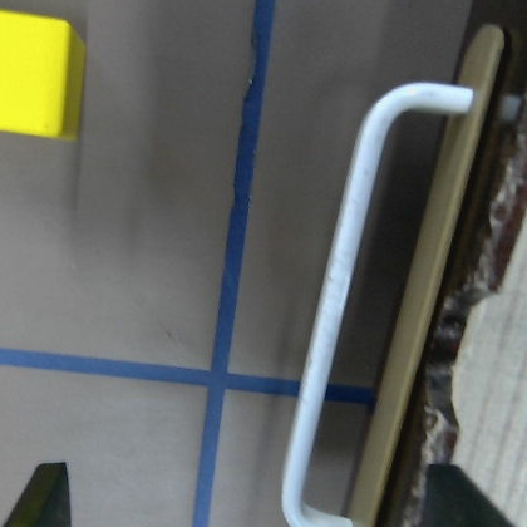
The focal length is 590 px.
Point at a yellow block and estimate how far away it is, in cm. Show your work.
Location: (16, 82)
Edge pixels: (10, 131), (23, 14)
Span in pixels = √((23 − 10)² + (131 − 14)²) = 118 px
True span ≈ 4.9 cm
Depth = focal length × true span ÷ span in pixels = 590 × 4.9 ÷ 118 = 24.5 cm
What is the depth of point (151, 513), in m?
0.366
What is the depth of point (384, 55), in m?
0.307
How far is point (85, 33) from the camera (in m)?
0.299
